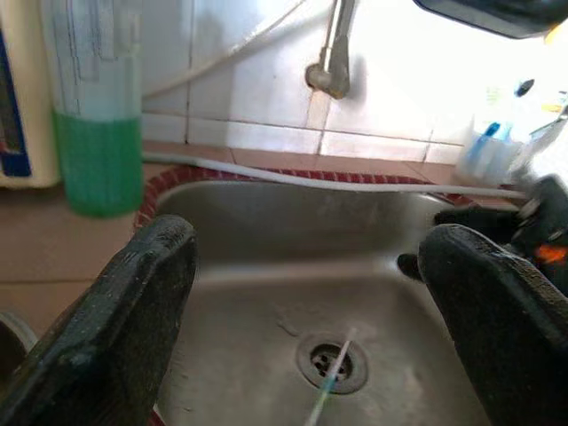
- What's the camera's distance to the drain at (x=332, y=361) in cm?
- 41.3 cm
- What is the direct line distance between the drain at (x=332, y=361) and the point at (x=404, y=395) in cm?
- 8.6 cm
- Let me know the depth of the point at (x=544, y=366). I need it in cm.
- 6.0 cm
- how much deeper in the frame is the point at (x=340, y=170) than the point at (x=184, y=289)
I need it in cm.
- 40.8 cm
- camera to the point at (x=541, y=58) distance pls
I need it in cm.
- 51.6 cm
